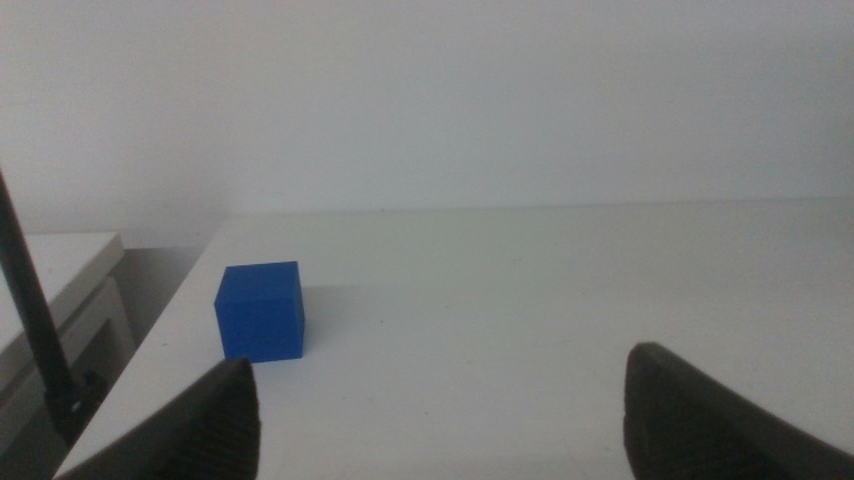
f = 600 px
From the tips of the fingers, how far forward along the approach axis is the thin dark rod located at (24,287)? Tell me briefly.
I'd say 10.9 in.

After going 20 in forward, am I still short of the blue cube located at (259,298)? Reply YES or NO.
NO

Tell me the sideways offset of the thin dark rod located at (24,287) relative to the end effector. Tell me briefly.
It comes to 10.9 in left.

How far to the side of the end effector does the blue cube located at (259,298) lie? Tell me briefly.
For the blue cube located at (259,298): 4.5 in left.

